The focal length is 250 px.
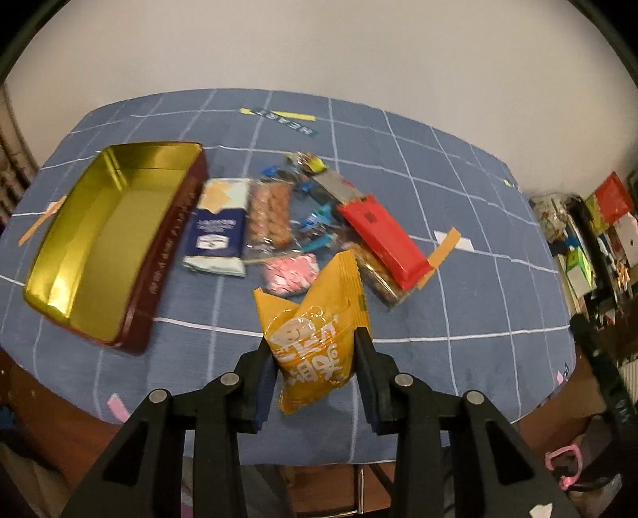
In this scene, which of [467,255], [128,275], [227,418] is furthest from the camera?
[467,255]

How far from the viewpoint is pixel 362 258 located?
24.4 centimetres

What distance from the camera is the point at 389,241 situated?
9.40 inches

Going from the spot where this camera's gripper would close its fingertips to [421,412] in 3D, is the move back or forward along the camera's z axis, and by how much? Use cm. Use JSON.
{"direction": "back", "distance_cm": 7.1}

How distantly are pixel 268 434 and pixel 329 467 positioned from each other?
602 millimetres

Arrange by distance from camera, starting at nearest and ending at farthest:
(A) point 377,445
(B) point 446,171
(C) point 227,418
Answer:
(C) point 227,418
(A) point 377,445
(B) point 446,171

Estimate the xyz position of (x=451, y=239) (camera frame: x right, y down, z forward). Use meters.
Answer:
(0.190, -0.044, 0.311)

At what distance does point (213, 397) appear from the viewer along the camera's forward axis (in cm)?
6.6

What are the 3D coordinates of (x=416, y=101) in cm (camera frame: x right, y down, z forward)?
(22.5, -38.6, 42.8)

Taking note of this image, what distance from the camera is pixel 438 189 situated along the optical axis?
0.36 m

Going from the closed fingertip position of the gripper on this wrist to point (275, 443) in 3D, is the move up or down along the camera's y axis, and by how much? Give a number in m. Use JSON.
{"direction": "down", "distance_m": 0.110}

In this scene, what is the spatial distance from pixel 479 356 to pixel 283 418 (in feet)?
0.76

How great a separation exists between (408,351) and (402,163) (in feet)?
1.00

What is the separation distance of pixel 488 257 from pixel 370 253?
22.1cm

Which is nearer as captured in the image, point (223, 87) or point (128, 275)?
point (128, 275)

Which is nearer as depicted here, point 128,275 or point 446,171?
point 128,275

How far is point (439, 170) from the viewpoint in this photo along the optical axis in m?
0.39

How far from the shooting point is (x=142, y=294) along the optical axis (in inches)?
6.49

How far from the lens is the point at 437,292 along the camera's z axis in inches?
10.43

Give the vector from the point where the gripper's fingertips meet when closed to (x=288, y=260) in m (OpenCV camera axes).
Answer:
(-0.026, -0.044, 0.088)

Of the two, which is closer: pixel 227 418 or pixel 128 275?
pixel 227 418

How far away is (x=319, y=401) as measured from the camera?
0.19m

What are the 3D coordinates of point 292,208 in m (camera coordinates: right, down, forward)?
(-0.030, -0.073, 0.278)

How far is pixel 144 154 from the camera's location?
24.1 cm

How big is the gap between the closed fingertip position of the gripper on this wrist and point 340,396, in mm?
102

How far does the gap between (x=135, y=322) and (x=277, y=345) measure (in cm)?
14.3

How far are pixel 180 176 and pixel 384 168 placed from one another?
0.977ft
